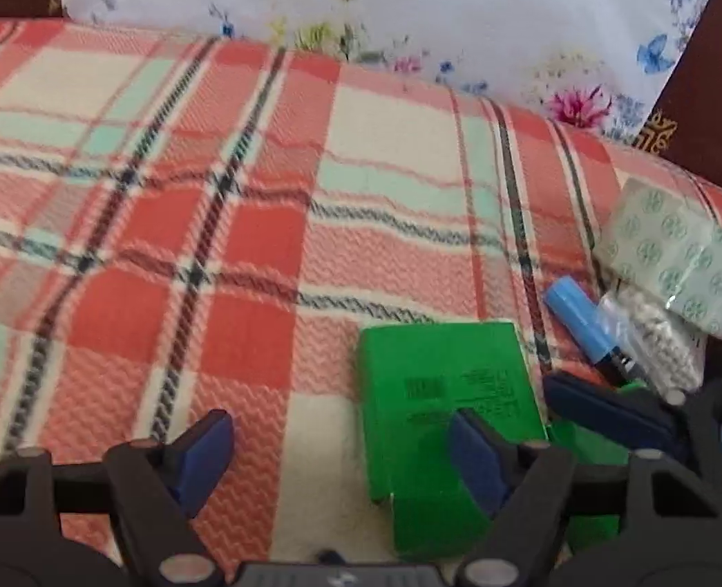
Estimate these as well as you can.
Tell me which of pixel <544, 240> and the plaid counter at <90, 243> sits nearer to the lens. Answer in a sentence.

Checking pixel <544, 240> against the plaid counter at <90, 243>, the one with less depth is the plaid counter at <90, 243>.

Tell me which of pixel <25, 268> and pixel <487, 133> sits nearer to the lens. Answer in a sentence.

Checking pixel <25, 268> against pixel <487, 133>, the one with less depth is pixel <25, 268>.

At what distance from the camera does pixel <219, 364> appear in centimeters? Answer in a sentence.

The distance between the lens and pixel <219, 364> is 16.7 cm.

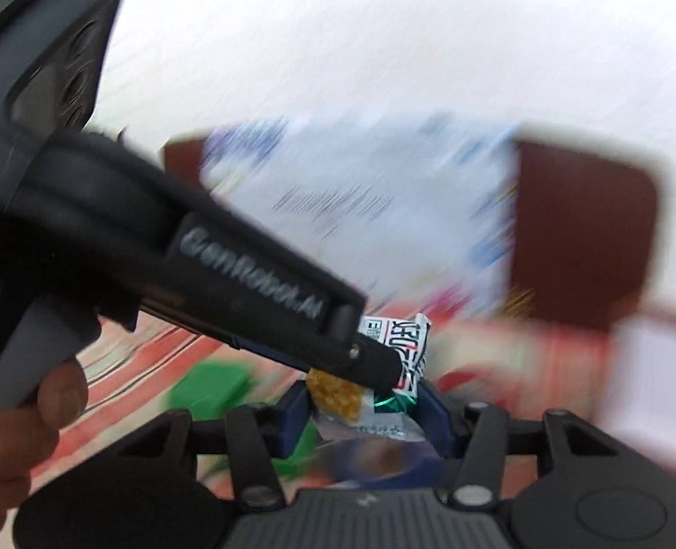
Tell me which of pixel <158, 53> and the packet at <406, 339> sits nearer to the lens. Answer in a sentence.

Checking pixel <158, 53> against the packet at <406, 339>, the one with less depth is the packet at <406, 339>.

Tell me which of pixel <658, 249> and pixel <652, 390> sits nearer to the lens. Answer in a sentence.

Checking pixel <658, 249> against pixel <652, 390>, the one with less depth is pixel <652, 390>.

At what distance from the camera does pixel <256, 61> appear in centimeters? Answer in a sentence.

The distance between the lens and pixel <256, 61> is 52.2 cm.

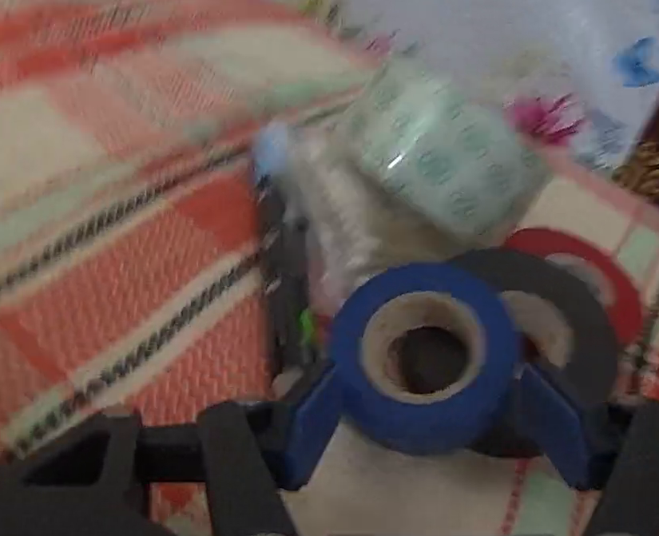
Tell me which of pixel <446, 330> and the black roll at <574, 317> sits nearer to the lens. Answer in a sentence.

Checking pixel <446, 330> against the black roll at <574, 317>, the one with less depth is pixel <446, 330>.

Tell me which of pixel <455, 168> and pixel <342, 501> sits nearer to the lens. Answer in a sentence.

Checking pixel <455, 168> against pixel <342, 501>, the one with less depth is pixel <342, 501>.

At what distance from the camera does pixel <260, 193> appear in centimeters? Answer in a sentence.

The distance between the lens and pixel <260, 193> is 22.9 cm.

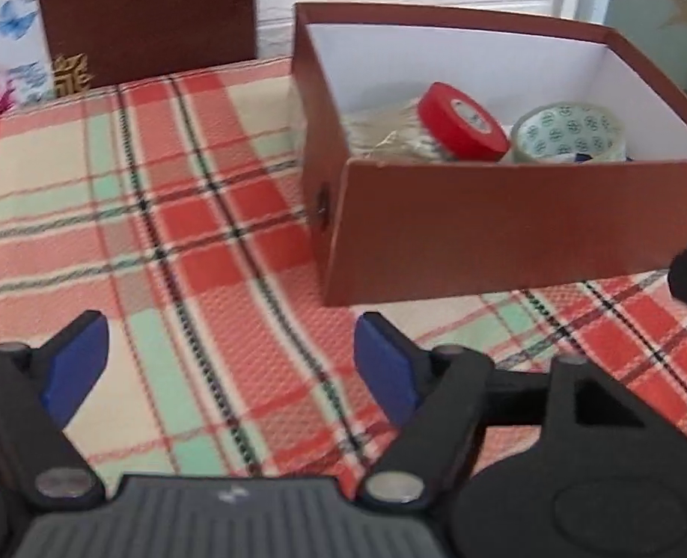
Tell me which of the open brown box at <528, 220> and pixel <328, 58> sits nearer to the lens. Answer in a sentence.

Checking the open brown box at <528, 220> against pixel <328, 58>, the one with less depth is the open brown box at <528, 220>.

Tell me which of the printed tape roll at <569, 134> and pixel <185, 375> sits nearer to the lens. Answer in a sentence.

Checking the printed tape roll at <569, 134> against pixel <185, 375>, the one with less depth is pixel <185, 375>.

At what distance from the camera does the red tape roll at <461, 123> appear in centimeters? Answer in a sentence.

The distance between the lens and the red tape roll at <461, 123> is 35.8 cm.

